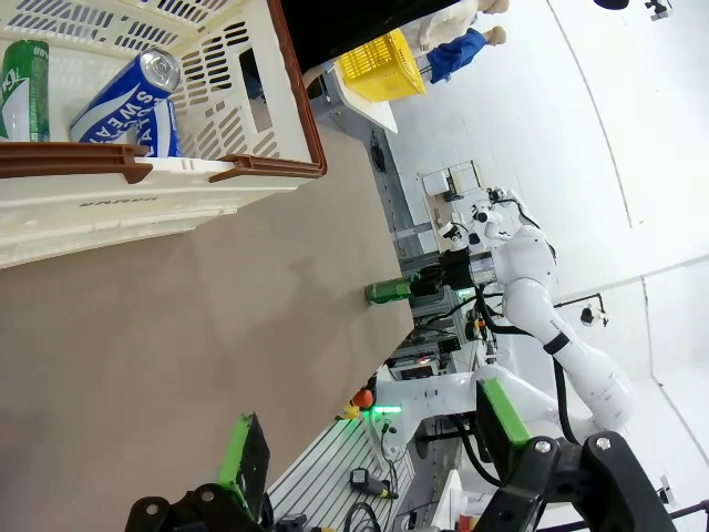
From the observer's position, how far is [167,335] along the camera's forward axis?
41.1cm

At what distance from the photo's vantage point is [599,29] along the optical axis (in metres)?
3.07

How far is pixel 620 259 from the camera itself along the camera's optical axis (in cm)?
362.4

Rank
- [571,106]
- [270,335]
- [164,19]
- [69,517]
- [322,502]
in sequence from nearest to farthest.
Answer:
[69,517] → [164,19] → [270,335] → [322,502] → [571,106]

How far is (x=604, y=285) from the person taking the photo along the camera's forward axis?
148.00 inches

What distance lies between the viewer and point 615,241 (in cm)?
360.7

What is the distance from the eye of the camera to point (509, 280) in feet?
2.59

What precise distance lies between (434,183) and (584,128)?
7.099 feet

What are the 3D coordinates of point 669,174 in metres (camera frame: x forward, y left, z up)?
(3.170, -3.400, 1.055)

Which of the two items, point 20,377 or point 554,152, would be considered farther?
point 554,152

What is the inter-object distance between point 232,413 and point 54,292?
0.873 feet

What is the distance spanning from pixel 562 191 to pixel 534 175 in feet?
1.11

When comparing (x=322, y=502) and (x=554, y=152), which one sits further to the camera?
(x=554, y=152)

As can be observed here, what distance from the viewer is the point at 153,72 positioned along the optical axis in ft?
0.97

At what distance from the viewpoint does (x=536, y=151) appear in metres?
3.73

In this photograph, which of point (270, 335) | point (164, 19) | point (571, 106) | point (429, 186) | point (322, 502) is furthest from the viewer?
point (571, 106)

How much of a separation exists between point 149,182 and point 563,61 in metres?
4.48

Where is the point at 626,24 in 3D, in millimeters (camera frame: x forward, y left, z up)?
(2916, -2974, 2659)

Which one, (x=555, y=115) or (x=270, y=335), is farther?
(x=555, y=115)

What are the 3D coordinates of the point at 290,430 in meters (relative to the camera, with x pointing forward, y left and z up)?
(0.574, 0.086, -0.236)

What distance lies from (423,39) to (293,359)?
218.0cm

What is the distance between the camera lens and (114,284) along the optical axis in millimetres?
360

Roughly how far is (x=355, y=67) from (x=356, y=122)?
8.840 ft
